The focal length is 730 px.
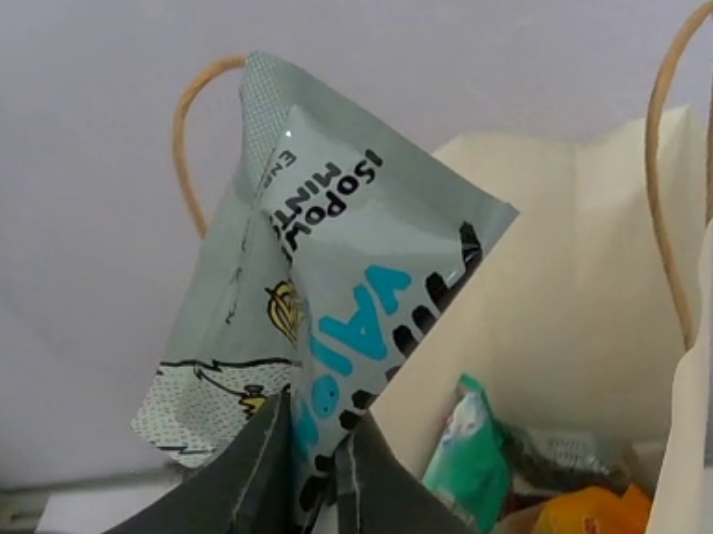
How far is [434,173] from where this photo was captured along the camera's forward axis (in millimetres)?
120

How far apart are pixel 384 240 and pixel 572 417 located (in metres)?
0.41

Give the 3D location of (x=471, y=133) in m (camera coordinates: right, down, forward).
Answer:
(0.066, -0.076, 0.429)

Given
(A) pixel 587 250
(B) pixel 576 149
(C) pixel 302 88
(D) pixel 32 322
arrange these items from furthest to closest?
(D) pixel 32 322
(A) pixel 587 250
(B) pixel 576 149
(C) pixel 302 88

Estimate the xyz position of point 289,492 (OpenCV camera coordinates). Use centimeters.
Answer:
(-1.1, 3.7, 11.6)

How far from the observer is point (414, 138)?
0.43 metres

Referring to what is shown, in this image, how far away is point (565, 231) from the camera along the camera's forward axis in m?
0.38

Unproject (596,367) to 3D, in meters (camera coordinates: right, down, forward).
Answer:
(0.146, 0.061, 0.442)

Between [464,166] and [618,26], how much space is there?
11.0 cm

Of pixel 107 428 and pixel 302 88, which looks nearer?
pixel 302 88

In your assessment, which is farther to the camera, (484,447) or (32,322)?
(32,322)

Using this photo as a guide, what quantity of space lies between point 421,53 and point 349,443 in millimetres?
327

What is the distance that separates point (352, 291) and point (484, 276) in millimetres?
316

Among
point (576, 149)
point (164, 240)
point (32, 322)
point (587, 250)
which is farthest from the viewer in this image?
point (32, 322)

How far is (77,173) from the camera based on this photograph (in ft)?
1.52

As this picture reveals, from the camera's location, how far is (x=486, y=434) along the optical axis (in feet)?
1.42

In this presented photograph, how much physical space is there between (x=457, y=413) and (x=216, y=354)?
0.29 meters

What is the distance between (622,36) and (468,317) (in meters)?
0.17

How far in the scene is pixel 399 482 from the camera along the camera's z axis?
95 millimetres

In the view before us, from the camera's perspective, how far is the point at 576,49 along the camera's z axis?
39.6 centimetres

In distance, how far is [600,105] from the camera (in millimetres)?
413

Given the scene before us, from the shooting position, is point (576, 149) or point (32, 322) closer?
point (576, 149)

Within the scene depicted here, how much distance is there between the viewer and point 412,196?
0.12m
